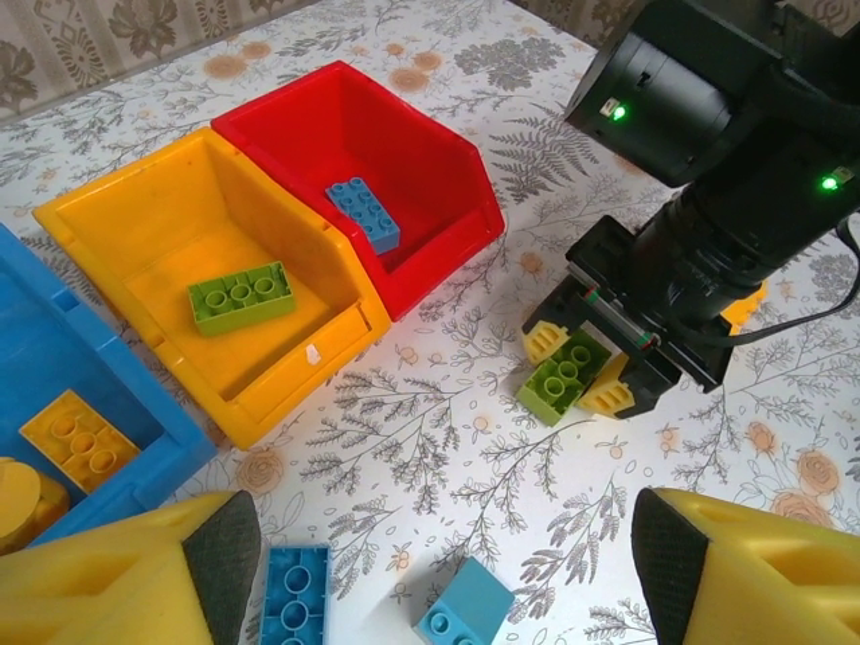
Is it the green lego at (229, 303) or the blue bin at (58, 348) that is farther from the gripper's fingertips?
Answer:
The blue bin.
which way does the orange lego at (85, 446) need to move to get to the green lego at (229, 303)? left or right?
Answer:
Right.
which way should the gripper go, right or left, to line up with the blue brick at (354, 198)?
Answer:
Left.
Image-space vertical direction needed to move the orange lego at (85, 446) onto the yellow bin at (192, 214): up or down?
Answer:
Up.
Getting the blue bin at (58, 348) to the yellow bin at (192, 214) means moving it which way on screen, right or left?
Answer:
Right.
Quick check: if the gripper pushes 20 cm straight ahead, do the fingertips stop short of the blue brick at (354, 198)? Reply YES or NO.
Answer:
YES.
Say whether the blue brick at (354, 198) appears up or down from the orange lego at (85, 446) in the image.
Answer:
Up.
